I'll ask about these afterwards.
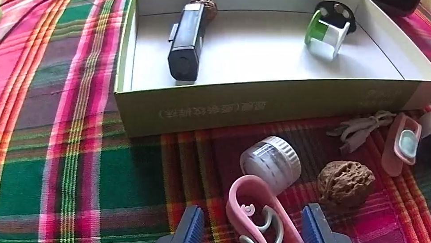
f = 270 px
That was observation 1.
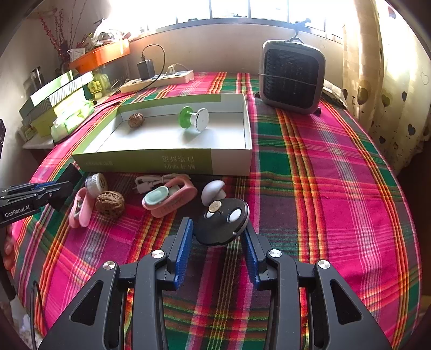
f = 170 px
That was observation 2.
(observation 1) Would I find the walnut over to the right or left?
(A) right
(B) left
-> (A) right
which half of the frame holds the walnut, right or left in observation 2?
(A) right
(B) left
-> (B) left
